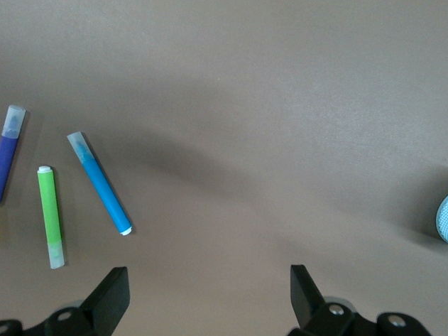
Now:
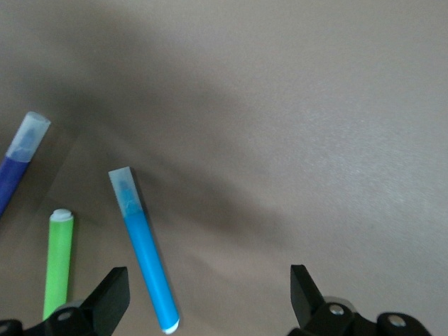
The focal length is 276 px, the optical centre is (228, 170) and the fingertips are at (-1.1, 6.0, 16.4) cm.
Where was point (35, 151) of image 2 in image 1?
[20, 130]
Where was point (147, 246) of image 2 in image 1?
[100, 180]
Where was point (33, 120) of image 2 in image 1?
[13, 110]
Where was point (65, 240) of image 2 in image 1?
[50, 186]
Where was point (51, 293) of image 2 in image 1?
[48, 224]
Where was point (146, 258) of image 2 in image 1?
[101, 189]
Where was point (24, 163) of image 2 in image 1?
[14, 138]
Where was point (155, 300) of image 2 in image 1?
[112, 215]
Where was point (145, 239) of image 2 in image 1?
[98, 176]
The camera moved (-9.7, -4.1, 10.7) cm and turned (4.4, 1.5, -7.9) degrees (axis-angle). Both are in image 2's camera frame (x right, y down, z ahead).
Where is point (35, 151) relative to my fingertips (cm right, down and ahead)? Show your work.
Match in image 1: (20, 130)
Lens distortion: small
With the camera's turn undone = (20, 130) rotated by (-4.4, -1.5, 7.9) degrees = (17, 122)
Parallax in y = 122 − 151 = -29 px
Pixels from centre = 122 − 170 = -48 px
Depth = (focal length × move down − pixels from centre × move ahead) ÷ parallax = (276 × (-4.1) − (-48) × 10.7) ÷ (-29) = (-1131.6 − (-513.6)) ÷ (-29) = -618 ÷ (-29) = 21.3 cm
Right of the camera ≈ -15.1 cm
Down from the camera ≈ -1.5 cm
Offset = (right, down, depth) − fingertips = (-15.1, -1.5, 21.3) − (-1.1, 6.0, 16.4) = (-14.0, -7.5, 4.9) cm
Between the fingers? no
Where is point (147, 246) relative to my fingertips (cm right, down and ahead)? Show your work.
Match in image 1: (100, 180)
Lens distortion: small
With the camera's turn undone = (100, 180) rotated by (-4.4, -1.5, 7.9) degrees = (89, 183)
Parallax in y = 183 − 246 = -63 px
Pixels from centre = 183 − 170 = 13 px
Depth = (focal length × move down − pixels from centre × move ahead) ÷ parallax = (276 × (-4.1) − 13 × 10.7) ÷ (-63) = (-1131.6 − 139.1) ÷ (-63) = -1270.7 ÷ (-63) = 20.2 cm
Right of the camera = (x − centre x) × depth ÷ focal length = (147 − 228) × 20.2 ÷ 276 = -5.9 cm
Down from the camera = (y − centre y) × depth ÷ focal length = (246 − 170) × 20.2 ÷ 276 = 5.6 cm
Offset = (right, down, depth) − fingertips = (-5.9, 5.6, 20.2) − (-1.1, 6.0, 16.4) = (-4.8, -0.4, 3.8) cm
Between the fingers? no
